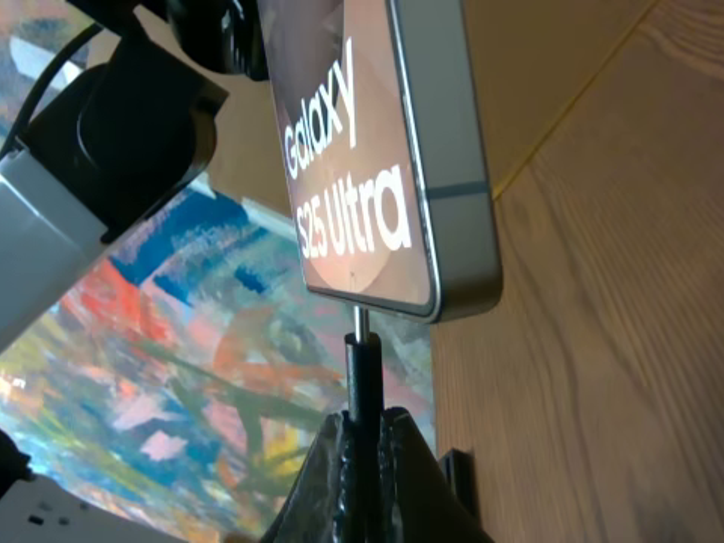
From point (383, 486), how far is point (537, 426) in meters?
0.41

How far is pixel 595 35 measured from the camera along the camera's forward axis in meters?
0.60

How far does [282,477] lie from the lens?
1290mm

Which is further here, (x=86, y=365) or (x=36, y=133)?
(x=86, y=365)

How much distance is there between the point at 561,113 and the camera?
2.141 ft

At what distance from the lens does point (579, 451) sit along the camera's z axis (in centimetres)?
38.3

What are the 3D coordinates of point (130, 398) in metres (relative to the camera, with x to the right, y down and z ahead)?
(-0.549, 0.302, 1.146)

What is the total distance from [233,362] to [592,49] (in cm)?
85.0

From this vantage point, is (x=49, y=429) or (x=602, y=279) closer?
(x=602, y=279)

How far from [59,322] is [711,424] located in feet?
3.63

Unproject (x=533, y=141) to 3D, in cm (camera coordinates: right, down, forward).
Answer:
(23.7, -18.1, 68.0)

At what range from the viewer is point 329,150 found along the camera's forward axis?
83 mm

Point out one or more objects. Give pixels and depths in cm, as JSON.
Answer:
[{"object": "plug", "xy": [361, 370], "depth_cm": 9.1}]

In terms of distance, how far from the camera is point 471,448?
519mm

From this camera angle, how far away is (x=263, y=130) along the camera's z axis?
707 millimetres

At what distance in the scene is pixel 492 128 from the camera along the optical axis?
26.63 inches

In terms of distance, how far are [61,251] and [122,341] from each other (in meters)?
0.92

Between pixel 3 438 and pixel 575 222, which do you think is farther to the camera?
pixel 575 222
